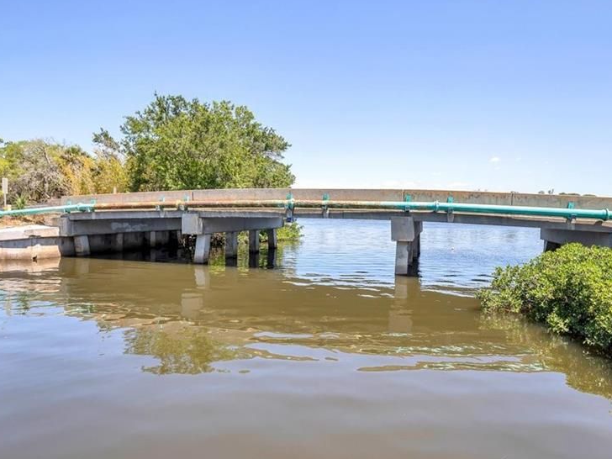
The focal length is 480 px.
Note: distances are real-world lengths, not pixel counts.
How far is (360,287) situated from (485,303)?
4.98 metres

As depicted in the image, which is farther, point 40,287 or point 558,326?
point 40,287

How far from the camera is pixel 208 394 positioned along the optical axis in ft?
22.5

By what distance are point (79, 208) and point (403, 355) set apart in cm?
2022

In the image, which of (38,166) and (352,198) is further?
(38,166)

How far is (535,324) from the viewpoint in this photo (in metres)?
11.0

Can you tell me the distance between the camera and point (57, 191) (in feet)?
127

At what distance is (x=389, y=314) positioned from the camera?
12529 millimetres

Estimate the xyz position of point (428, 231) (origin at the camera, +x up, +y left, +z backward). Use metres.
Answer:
(-0.21, -12.27, -47.84)

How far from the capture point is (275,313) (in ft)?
41.4

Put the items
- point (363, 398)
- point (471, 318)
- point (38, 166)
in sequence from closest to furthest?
point (363, 398), point (471, 318), point (38, 166)

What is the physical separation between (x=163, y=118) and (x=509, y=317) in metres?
33.1

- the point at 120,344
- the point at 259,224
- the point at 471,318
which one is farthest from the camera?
the point at 259,224

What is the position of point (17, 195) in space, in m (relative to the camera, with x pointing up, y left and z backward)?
(2.56, 21.59, -37.08)

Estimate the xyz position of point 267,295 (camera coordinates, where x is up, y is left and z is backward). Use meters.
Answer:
(-2.05, 1.17, -15.09)

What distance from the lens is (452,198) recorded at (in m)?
17.5

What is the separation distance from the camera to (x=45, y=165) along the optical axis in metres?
39.1

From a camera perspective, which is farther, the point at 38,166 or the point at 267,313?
the point at 38,166

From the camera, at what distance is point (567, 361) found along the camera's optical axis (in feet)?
27.3

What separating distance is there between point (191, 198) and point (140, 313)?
10.8 m

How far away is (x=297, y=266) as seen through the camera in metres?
22.2

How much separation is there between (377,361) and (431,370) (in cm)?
100

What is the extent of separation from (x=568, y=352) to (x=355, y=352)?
3.98m
